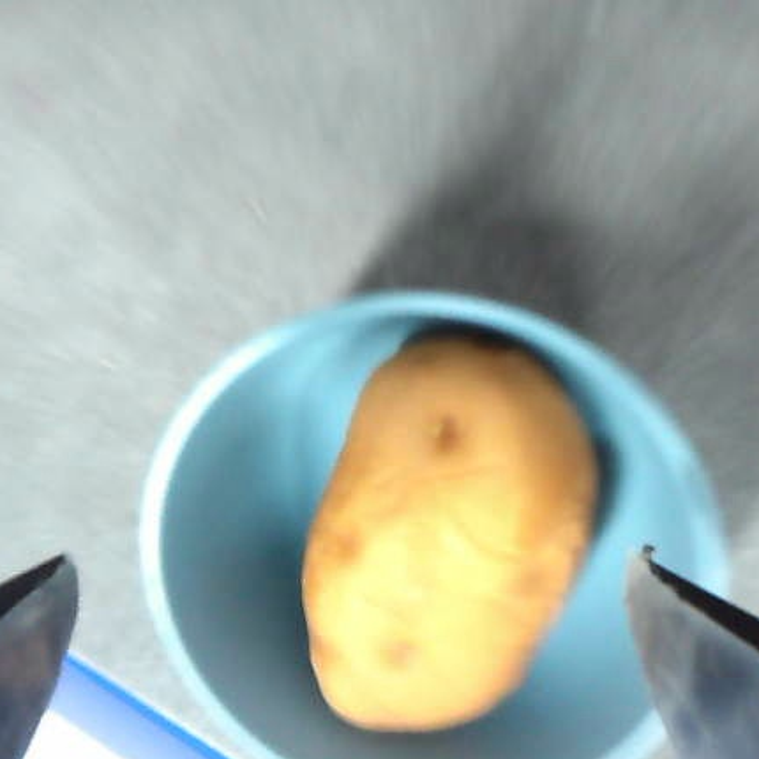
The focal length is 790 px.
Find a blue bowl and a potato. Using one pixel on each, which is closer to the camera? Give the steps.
Blue bowl: at (247, 450), depth ~ 18.9 cm
Potato: at (450, 533), depth ~ 15.9 cm
Depths: 15.9 < 18.9
Answer: potato
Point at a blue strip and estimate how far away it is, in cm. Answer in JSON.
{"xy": [110, 713], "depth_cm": 27.2}
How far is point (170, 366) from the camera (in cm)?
22.0
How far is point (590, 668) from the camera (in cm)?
19.0
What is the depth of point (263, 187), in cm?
19.9
